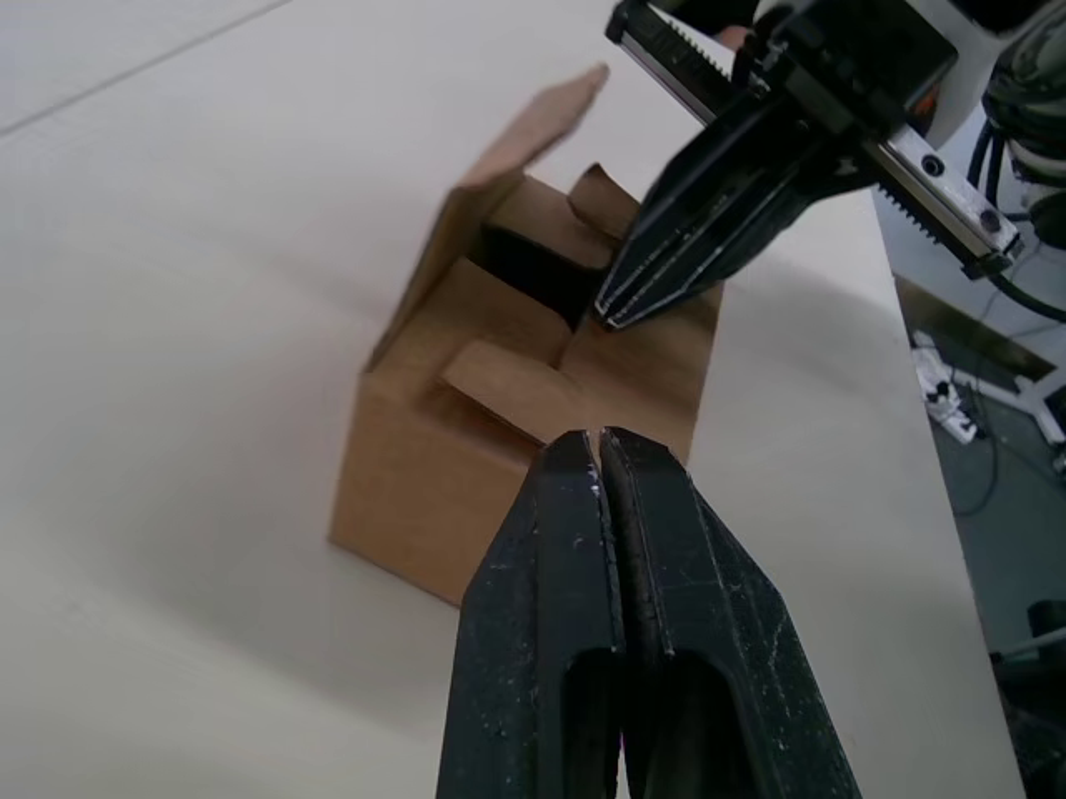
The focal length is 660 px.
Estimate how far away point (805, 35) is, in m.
0.150
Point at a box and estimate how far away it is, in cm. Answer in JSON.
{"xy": [490, 365], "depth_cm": 13.2}
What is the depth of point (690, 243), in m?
0.142
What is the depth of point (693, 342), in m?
0.158
